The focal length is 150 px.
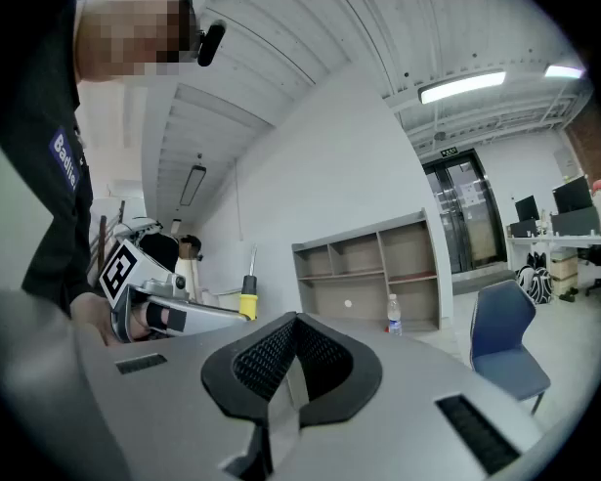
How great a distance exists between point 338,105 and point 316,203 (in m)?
0.874

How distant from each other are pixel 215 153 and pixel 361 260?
227.3 centimetres

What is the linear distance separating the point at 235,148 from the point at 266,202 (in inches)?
42.99

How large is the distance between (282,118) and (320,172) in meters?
0.941

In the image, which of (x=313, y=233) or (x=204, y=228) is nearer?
(x=313, y=233)

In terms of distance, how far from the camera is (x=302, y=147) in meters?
1.189

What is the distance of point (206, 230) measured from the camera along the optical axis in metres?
2.854

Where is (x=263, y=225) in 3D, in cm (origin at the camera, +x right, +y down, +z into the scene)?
(-39.2, -16.0, 152.8)

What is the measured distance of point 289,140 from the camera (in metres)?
1.291

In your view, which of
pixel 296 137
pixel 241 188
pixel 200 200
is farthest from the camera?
pixel 200 200

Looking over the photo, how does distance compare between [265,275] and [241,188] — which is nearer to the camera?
[265,275]

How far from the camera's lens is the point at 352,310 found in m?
0.929

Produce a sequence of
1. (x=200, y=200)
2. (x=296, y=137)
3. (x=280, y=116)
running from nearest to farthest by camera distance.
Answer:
1. (x=296, y=137)
2. (x=280, y=116)
3. (x=200, y=200)

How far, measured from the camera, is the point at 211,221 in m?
2.630

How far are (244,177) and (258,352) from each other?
2089mm

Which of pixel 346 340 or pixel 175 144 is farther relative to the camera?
pixel 175 144

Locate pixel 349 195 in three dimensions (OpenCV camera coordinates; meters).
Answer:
(0.327, -0.303, 0.940)

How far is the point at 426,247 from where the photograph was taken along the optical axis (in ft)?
2.139

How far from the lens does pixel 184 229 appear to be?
11.974ft

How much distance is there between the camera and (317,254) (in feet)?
3.616

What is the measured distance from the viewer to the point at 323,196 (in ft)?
3.488

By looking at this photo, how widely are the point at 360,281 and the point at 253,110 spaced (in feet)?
6.047

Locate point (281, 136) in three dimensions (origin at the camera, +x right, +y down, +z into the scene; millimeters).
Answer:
(-192, -1100, 1363)
